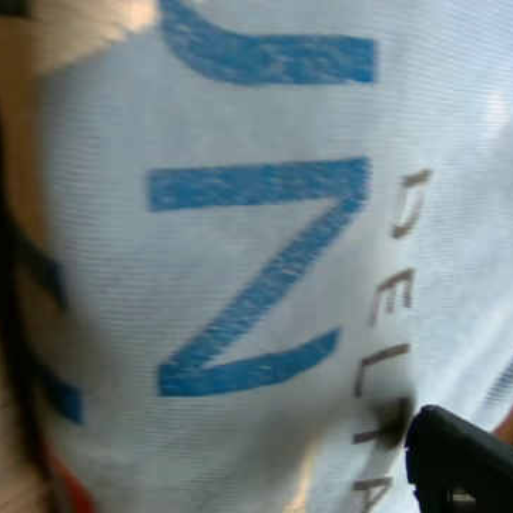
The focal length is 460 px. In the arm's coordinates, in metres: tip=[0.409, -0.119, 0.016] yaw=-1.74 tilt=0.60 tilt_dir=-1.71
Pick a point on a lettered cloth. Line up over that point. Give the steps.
Lettered cloth: at (305, 213)
Where the gripper would land: (187, 421)
Error right in the picture ≈ 0.005 m
Error up in the picture ≈ 0.050 m
Picture right, in the arm's axes = (cos(yaw), sin(yaw)) = (cos(-1.74), sin(-1.74)) = (-0.168, -0.986)
Picture up, in the arm's axes = (-sin(yaw), cos(yaw)) = (0.986, -0.168)
Move = error right × picture right + error up × picture up = 0.005 × (-0.168, -0.986) + 0.050 × (0.986, -0.168) = (0.048, -0.013) m
Target = tip + move = (0.409, -0.119) + (0.048, -0.013) = (0.457, -0.132) m
Distance to move = √(0.048² + (-0.013)²) = 0.050 m
Lined up to begin with (within 0.02 m)? 0.050 ≥ 0.02, so no
